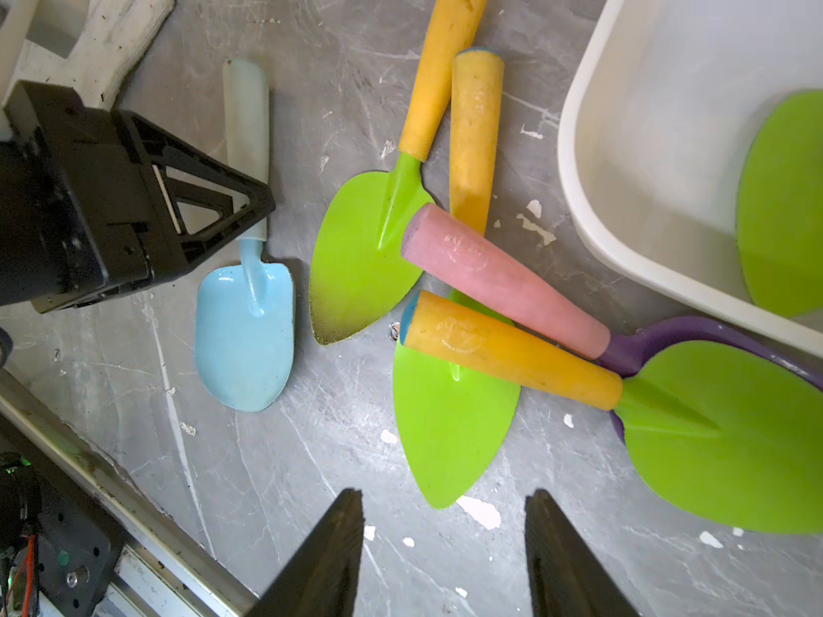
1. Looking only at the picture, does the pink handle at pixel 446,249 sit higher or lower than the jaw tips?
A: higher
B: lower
A
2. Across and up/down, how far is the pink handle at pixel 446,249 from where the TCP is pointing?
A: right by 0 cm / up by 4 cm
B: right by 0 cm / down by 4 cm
A
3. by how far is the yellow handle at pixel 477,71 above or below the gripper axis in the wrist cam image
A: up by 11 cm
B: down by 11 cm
A
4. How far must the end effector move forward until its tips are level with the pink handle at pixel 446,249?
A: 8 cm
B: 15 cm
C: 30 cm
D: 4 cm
A
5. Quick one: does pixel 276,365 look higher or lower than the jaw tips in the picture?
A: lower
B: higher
B
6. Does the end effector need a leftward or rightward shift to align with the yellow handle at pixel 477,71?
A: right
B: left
A
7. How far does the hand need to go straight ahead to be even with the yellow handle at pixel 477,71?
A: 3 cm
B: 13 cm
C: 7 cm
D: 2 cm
B
